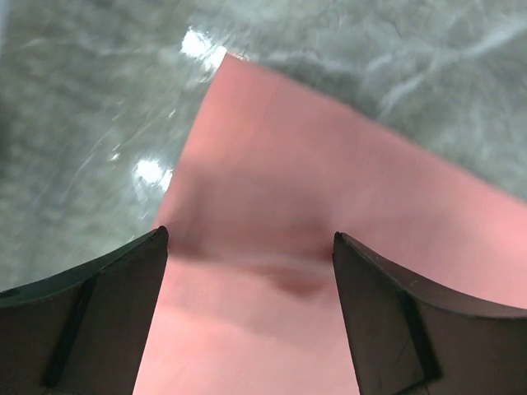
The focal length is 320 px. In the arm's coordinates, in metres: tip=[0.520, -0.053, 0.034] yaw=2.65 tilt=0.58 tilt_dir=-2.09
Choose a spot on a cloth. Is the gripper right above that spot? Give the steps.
Cloth: pixel (282, 168)
Spot straight below the gripper: (250, 226)
Gap right in the picture: about 0.015 m
Gap up in the picture: about 0.029 m
Picture right, in the arm's axes = (cos(yaw), sin(yaw)) = (cos(2.65), sin(2.65)) = (-0.882, 0.472)
Picture up, in the arm's axes = (-sin(yaw), cos(yaw)) = (-0.472, -0.882)
Move = gap right * picture right + gap up * picture up = 0.015 * (-0.882, 0.472) + 0.029 * (-0.472, -0.882) = (-0.027, -0.018) m
Target = tip + move = (0.520, -0.053) + (-0.027, -0.018) = (0.493, -0.071) m
Distance to move = sqrt((-0.027)^2 + (-0.018)^2) = 0.032 m
Lined up (within 0.02 m)? 0.032 >= 0.02, so no
